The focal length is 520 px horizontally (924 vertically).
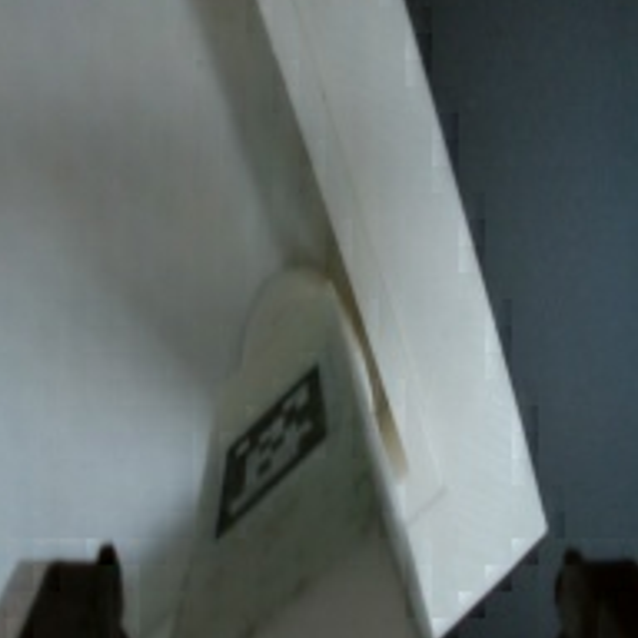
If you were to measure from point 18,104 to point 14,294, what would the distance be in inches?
1.12

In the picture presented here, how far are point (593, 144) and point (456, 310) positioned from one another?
5.8 centimetres

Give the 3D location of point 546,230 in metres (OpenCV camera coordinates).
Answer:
(0.065, -0.014, 0.152)

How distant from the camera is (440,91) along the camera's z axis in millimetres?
144

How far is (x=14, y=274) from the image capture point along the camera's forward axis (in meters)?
0.140

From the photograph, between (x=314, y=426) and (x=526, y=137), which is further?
(x=526, y=137)

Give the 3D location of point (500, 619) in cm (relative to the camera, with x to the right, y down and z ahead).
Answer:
(5.8, 5.4, 17.0)

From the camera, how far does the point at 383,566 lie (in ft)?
0.205

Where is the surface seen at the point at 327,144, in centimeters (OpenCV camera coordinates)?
(0.2, -2.2, 11.5)

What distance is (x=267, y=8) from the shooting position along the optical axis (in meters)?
0.110

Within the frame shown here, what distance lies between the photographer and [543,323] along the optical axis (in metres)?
0.156

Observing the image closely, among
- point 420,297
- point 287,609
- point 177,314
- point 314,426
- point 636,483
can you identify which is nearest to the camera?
point 287,609

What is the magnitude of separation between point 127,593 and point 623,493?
152mm

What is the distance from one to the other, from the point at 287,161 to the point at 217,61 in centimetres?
2.3

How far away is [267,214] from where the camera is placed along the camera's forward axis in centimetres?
14.2

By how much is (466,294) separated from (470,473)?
0.026m

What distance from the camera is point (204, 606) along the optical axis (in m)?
0.073

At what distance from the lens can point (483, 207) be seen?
0.149m

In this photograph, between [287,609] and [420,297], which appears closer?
[287,609]

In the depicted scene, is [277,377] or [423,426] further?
[423,426]

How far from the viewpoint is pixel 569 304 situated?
0.511 ft

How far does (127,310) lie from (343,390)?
0.079 m

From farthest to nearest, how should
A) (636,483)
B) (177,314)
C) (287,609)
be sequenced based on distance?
(636,483) > (177,314) > (287,609)
